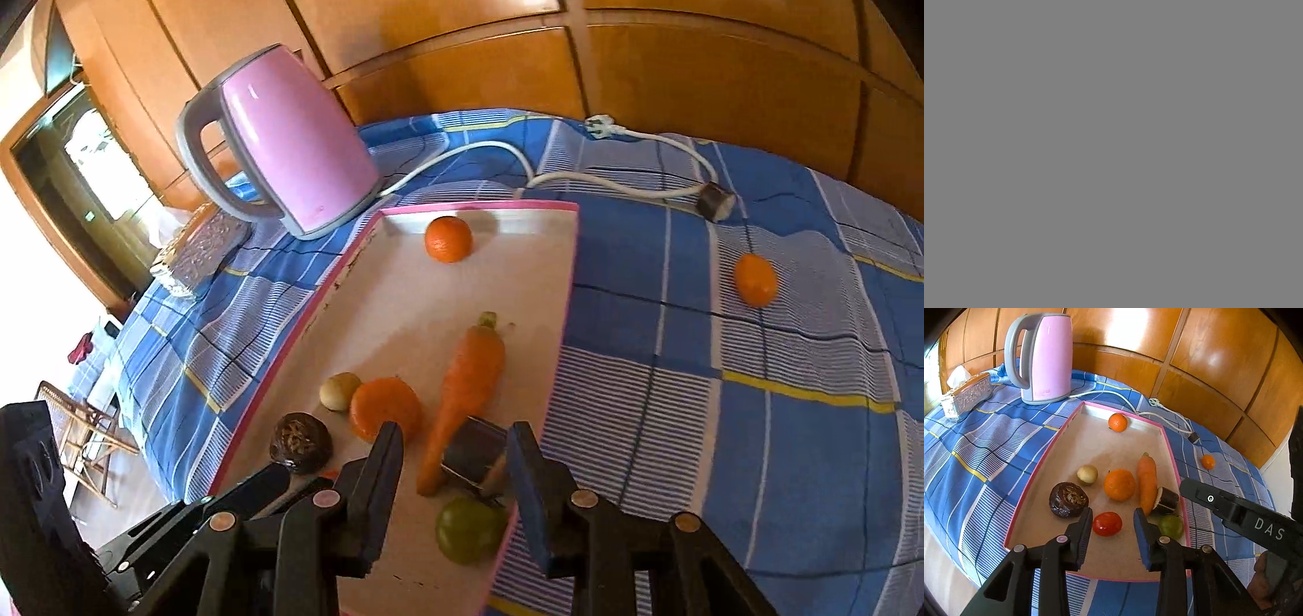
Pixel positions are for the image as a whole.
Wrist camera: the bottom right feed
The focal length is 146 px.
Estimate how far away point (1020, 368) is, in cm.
21.5
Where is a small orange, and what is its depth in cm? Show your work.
Position in the image: (1117, 422)
Edge pixels: (1109, 417), (1126, 428)
Size in the image = √((1126 - 1109)² + (428 - 417)²) = 20 px
Actual size ≈ 3.8 cm
Distance = focal length · actual size / size in the image = 146 · 3.8 / 20 = 27.7 cm
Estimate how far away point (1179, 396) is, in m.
0.42
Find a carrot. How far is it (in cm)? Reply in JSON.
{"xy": [1147, 479], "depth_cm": 19.0}
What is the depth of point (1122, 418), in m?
0.26
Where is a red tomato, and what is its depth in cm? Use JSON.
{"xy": [1107, 523], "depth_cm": 13.9}
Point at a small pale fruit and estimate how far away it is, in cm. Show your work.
Position in the image: (1087, 475)
Edge pixels: (1077, 471), (1097, 477)
Size in the image = √((1097 - 1077)² + (477 - 471)²) = 21 px
Actual size ≈ 2.6 cm
Distance = focal length · actual size / size in the image = 146 · 2.6 / 21 = 18.1 cm
